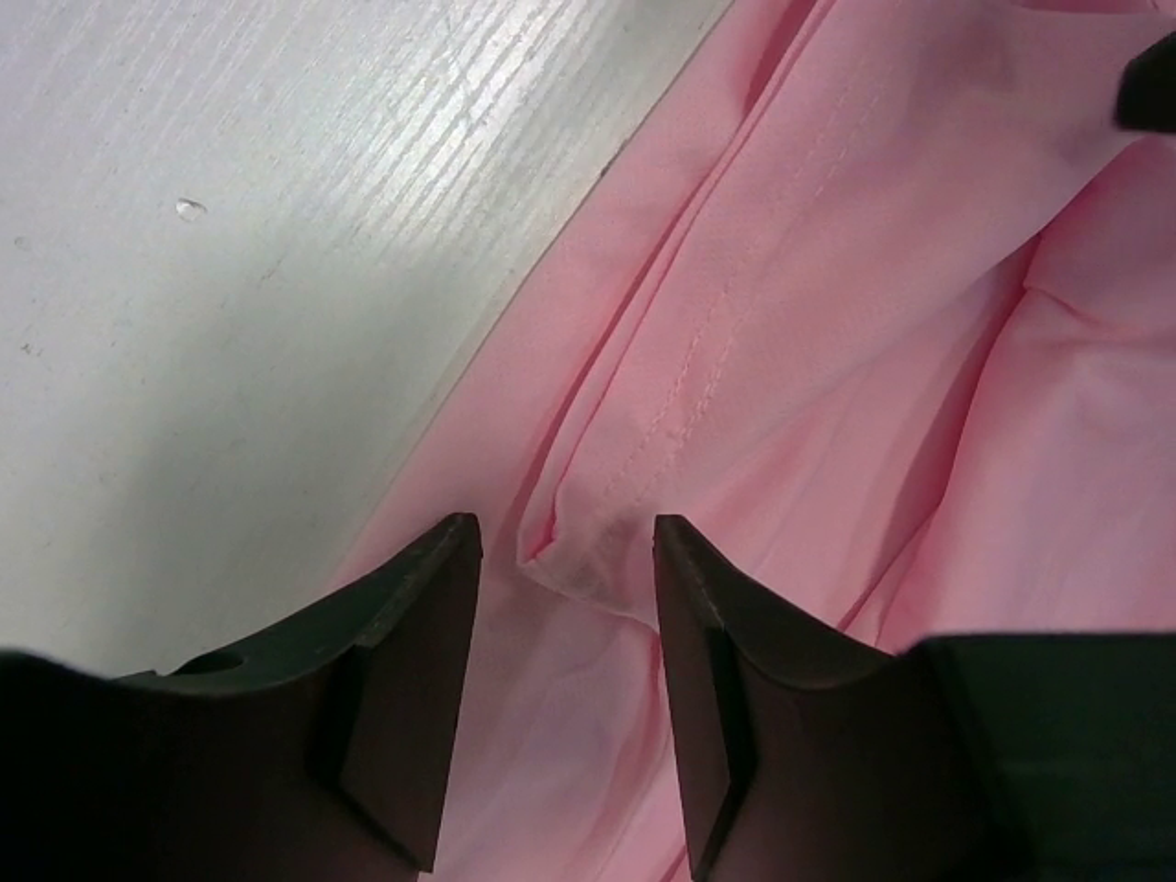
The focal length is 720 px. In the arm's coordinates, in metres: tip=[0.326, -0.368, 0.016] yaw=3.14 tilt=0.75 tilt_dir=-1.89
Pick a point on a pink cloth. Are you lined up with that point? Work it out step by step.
Pink cloth: at (848, 322)
Going straight down, the gripper lands at: (556, 520)
Offset right in the image ~ 0.063 m
Offset up in the image ~ 0.042 m
Image right, in the arm's axes = (cos(yaw), sin(yaw)) = (cos(3.14), sin(3.14)) = (-1.000, 0.002)
Image up, in the arm's axes = (-sin(yaw), cos(yaw)) = (-0.002, -1.000)
Move = offset right * image right + offset up * image up = 0.063 * (-1.000, 0.002) + 0.042 * (-0.002, -1.000) = (-0.063, -0.042) m
New position = tip + move = (0.326, -0.368) + (-0.063, -0.042) = (0.263, -0.410) m
Distance to move = sqrt((-0.063)**2 + (-0.042)**2) = 0.076 m
Lined up (within 0.02 m)? 0.076 >= 0.02, so no
